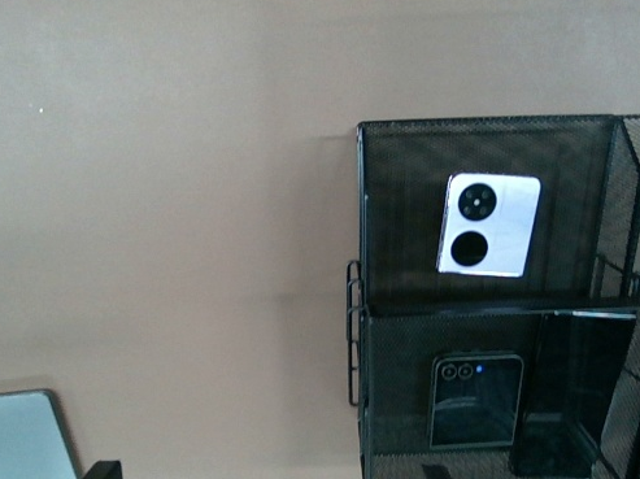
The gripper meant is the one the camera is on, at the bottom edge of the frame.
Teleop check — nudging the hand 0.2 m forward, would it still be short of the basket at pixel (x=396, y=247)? yes
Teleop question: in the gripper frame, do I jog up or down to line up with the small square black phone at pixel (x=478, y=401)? down
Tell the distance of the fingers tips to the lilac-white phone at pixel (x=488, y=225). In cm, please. 32.3 cm
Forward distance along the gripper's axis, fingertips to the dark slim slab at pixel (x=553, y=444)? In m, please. 0.249 m
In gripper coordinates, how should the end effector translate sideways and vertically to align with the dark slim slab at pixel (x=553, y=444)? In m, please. right 0.222 m and down 0.098 m
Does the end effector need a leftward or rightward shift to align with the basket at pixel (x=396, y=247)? right
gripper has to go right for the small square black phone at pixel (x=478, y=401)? yes
